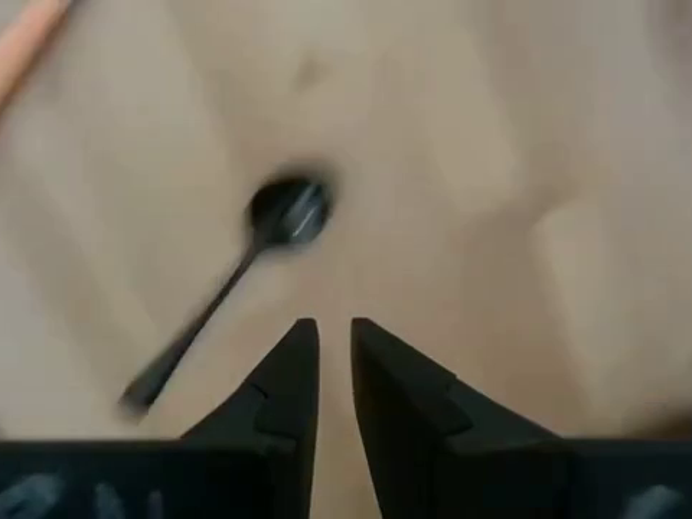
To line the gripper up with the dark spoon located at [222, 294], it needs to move 5.3 centimeters to the left.
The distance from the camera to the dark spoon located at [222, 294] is 25.5 centimeters.
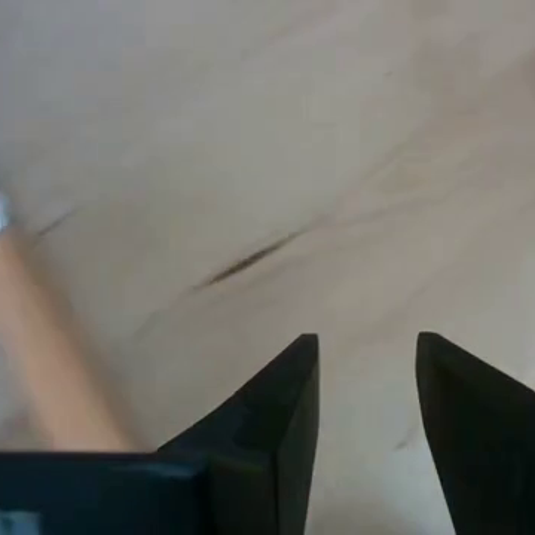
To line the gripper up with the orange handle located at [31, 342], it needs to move 9.1 centimeters to the left.
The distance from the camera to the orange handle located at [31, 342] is 13.5 centimeters.
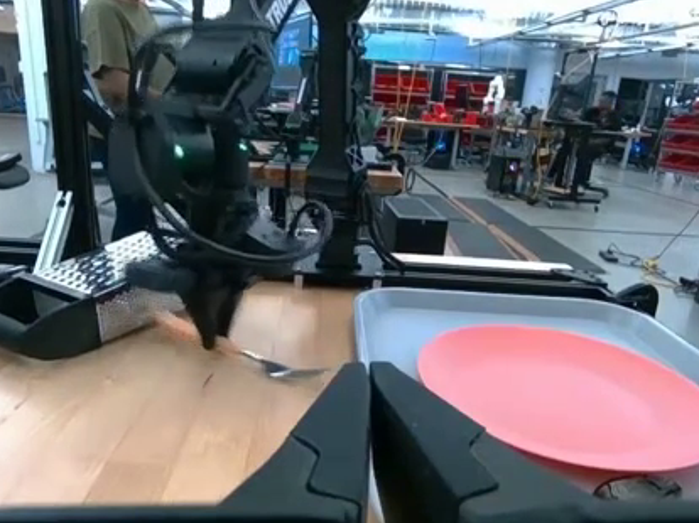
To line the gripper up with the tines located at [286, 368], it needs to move 5.0 centimeters to the left.
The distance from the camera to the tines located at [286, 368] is 53.2 centimeters.
